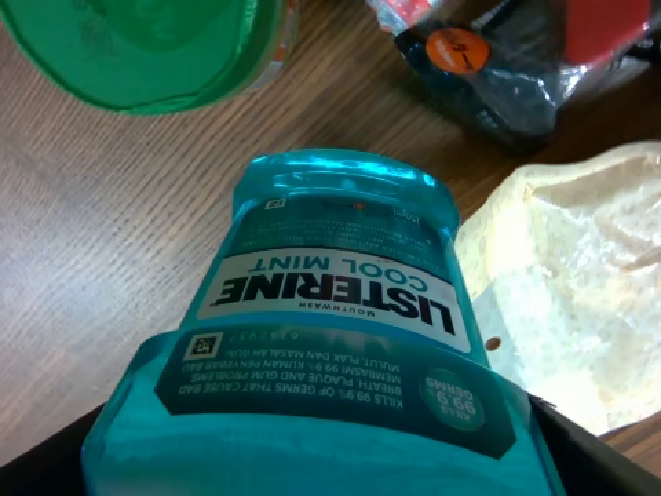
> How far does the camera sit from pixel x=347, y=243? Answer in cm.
The camera sees pixel x=347, y=243 at a depth of 10.3 cm.
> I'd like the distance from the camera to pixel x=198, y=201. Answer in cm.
The estimated depth of pixel x=198, y=201 from the camera is 20.9 cm.
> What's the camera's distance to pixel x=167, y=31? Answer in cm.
Pixel x=167, y=31 is at a depth of 10.6 cm.
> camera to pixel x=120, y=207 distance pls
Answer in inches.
Seen from the camera, pixel x=120, y=207 lies at a depth of 8.3 in.
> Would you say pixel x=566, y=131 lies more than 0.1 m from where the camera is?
Yes.
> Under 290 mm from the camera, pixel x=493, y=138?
Yes.
